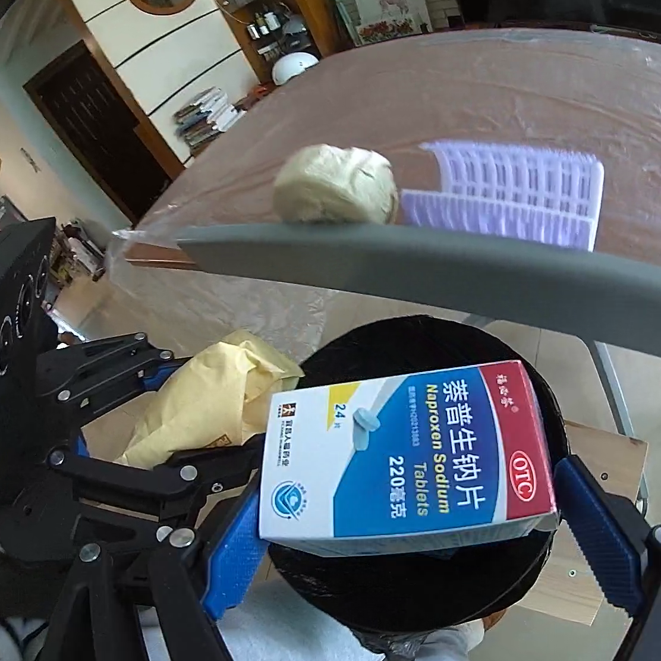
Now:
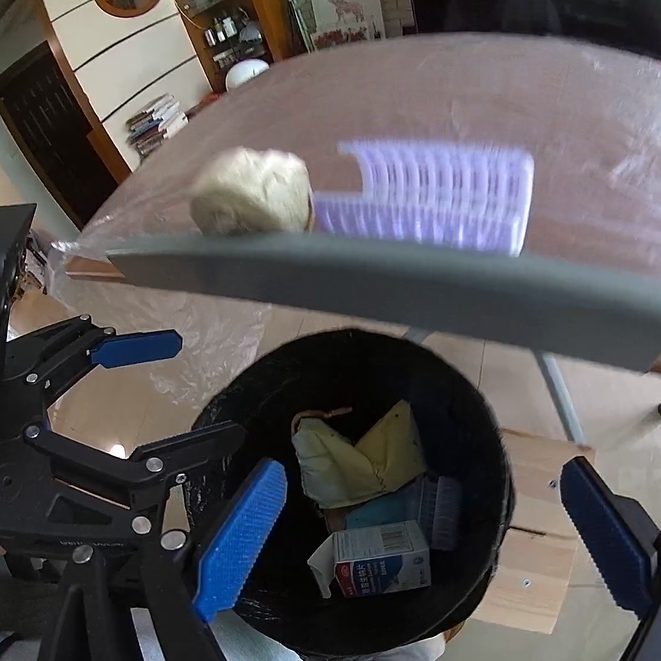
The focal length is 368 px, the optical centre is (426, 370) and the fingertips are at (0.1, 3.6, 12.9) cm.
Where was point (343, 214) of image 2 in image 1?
[430, 208]
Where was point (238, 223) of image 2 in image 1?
[323, 213]
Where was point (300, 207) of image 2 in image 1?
[385, 200]
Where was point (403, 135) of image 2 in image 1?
[473, 133]
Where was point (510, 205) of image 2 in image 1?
[582, 204]
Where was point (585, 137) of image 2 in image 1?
[644, 136]
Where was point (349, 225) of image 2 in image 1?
[435, 219]
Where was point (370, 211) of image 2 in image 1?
[456, 206]
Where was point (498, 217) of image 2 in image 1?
[571, 216]
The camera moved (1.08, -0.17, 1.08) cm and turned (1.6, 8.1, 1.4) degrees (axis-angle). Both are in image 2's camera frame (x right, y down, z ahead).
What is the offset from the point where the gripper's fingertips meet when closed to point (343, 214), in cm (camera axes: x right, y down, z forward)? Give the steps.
Match in image 1: (430, 208)
Lens distortion: too large to triangulate
Estimated depth ≈ 12.6 cm
Right of the camera ≈ -3.1 cm
Down from the camera ≈ -5.8 cm
Offset = (right, down, depth) - fingertips = (-3.1, -5.8, 12.6) - (0.1, 3.6, 12.9) = (-3.2, -9.4, -0.3) cm
If I closed now, would that point be between the fingertips? no
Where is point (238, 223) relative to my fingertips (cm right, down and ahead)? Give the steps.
Match in image 1: (323, 213)
Lens distortion: too large to triangulate
Estimated depth ≈ 12.4 cm
Right of the camera ≈ -7.5 cm
Down from the camera ≈ -5.9 cm
Offset = (right, down, depth) - fingertips = (-7.5, -5.9, 12.4) - (0.1, 3.6, 12.9) = (-7.6, -9.5, -0.5) cm
If I closed now, would that point be between the fingertips? no
